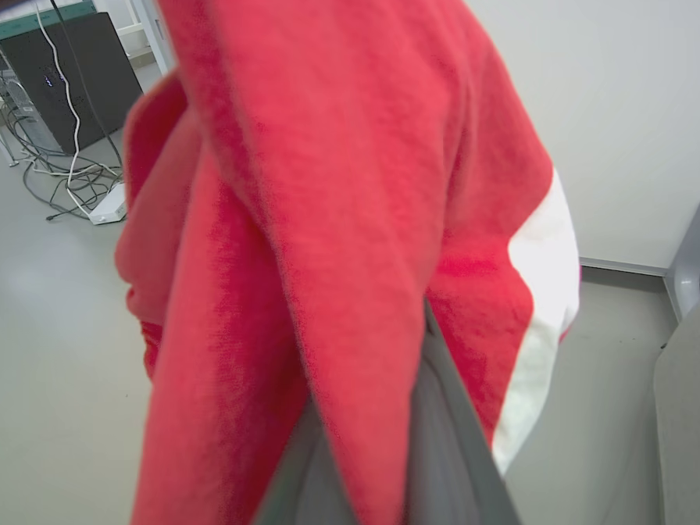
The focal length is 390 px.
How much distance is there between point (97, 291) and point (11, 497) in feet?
1.52

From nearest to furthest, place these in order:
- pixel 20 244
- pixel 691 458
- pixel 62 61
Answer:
pixel 691 458 → pixel 20 244 → pixel 62 61

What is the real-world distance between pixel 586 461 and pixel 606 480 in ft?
0.11

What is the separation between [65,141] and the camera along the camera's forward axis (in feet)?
5.38

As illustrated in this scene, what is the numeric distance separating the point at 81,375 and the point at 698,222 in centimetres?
113.7

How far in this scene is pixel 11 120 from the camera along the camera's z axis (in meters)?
1.64

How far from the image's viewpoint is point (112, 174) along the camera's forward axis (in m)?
1.45

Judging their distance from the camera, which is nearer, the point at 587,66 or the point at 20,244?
the point at 587,66

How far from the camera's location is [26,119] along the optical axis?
5.215ft

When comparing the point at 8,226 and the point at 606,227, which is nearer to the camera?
the point at 606,227

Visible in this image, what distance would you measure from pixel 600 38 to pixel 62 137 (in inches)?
75.36

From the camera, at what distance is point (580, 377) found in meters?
0.59

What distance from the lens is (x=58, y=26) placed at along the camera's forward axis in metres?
1.51

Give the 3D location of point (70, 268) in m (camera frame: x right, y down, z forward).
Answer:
(-0.726, 0.015, 1.051)

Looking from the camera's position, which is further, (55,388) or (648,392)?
(55,388)

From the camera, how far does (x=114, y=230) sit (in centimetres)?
115.1

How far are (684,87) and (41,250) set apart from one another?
1.51 m

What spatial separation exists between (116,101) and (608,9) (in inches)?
80.20

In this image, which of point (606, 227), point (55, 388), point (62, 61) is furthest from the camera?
point (62, 61)

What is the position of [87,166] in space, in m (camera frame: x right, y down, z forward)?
(-1.010, -0.371, 1.545)

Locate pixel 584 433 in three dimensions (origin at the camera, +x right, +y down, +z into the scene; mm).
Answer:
(347, 256, 528)

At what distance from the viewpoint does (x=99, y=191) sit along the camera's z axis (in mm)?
1362

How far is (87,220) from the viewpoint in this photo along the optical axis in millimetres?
1226
